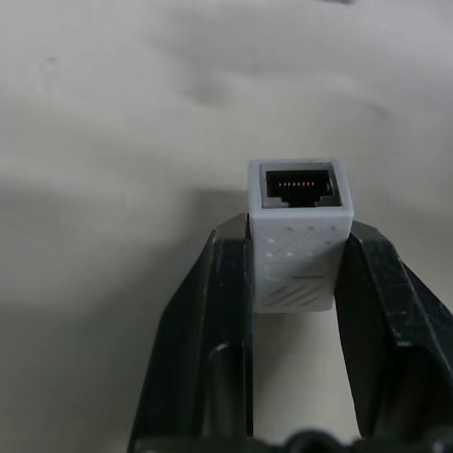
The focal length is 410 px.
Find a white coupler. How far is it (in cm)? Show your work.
Location: (301, 211)
Edges: (252, 237), (349, 233)
Apparent size = √((349 - 252)² + (237 - 233)²) = 97 px
Real size ≈ 2.0 cm
Depth = focal length × real size / apparent size = 410 × 2.0 / 97 = 8.5 cm
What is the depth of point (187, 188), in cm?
11.5
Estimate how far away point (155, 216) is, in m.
0.109
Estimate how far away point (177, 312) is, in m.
0.066
